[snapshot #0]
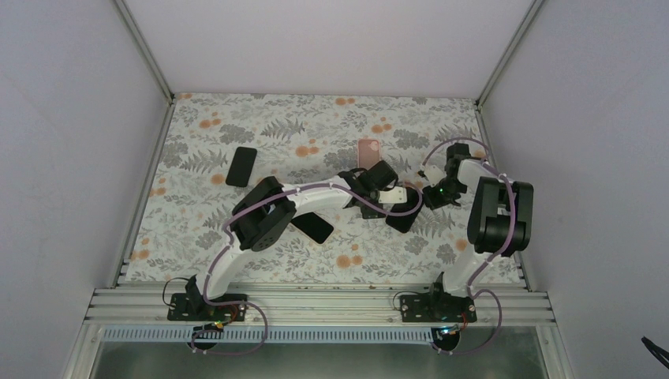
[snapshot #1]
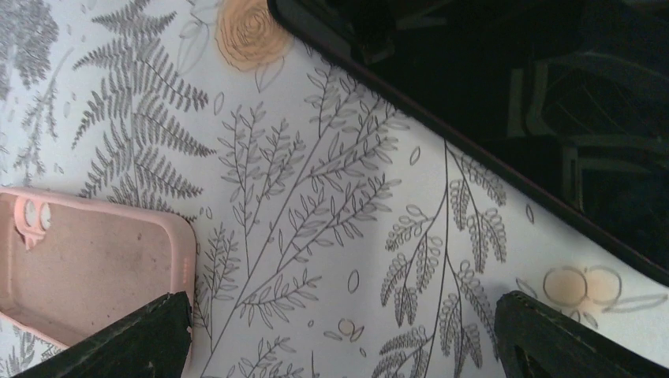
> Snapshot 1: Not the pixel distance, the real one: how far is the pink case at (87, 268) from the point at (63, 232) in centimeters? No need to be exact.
It's about 3 cm.
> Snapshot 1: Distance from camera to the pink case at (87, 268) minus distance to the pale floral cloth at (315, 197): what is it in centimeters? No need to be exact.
Close to 5 cm.
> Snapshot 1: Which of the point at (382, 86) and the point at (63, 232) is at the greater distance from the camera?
The farther one is the point at (63, 232).
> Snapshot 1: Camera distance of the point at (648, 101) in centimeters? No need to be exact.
Roughly 8 cm.
